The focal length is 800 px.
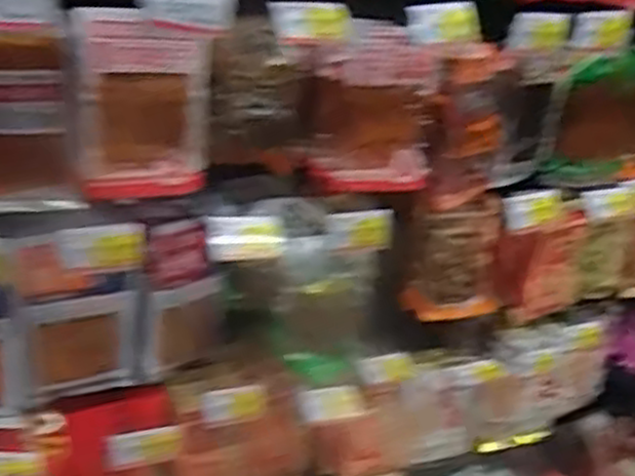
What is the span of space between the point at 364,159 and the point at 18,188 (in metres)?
0.539

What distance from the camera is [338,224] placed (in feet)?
3.887

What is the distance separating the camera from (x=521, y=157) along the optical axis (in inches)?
59.73

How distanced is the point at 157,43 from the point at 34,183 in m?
0.249

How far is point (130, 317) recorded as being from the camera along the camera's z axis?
48.64 inches

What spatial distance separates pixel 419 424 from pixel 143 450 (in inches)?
23.70

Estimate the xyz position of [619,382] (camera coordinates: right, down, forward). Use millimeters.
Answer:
(772, 371, 2074)

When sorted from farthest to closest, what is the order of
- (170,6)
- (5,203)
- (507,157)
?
(507,157) > (5,203) > (170,6)

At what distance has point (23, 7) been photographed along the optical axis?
0.838m

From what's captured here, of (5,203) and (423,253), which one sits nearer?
(5,203)

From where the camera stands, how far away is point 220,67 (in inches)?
47.08

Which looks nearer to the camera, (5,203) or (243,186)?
(5,203)

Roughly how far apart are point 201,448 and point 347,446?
0.962 feet

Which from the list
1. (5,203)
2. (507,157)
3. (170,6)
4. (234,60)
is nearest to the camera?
(170,6)

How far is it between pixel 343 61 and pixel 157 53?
0.299 meters

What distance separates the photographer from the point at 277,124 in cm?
127.2

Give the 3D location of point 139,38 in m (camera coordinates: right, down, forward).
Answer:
(-0.238, -0.265, 1.061)

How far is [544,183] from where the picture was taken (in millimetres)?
1559

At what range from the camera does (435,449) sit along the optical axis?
1686 mm

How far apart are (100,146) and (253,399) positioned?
0.519 metres

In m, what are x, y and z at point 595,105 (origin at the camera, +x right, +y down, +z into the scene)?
(0.517, -0.247, 1.532)

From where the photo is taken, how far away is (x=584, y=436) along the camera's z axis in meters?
2.087

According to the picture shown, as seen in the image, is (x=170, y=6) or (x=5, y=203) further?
(x=5, y=203)
